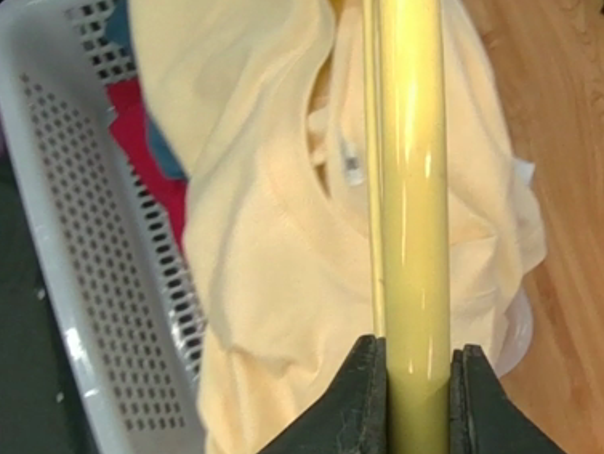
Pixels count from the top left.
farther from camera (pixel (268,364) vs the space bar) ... Not found
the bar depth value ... 4 inches
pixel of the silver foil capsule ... Not in view
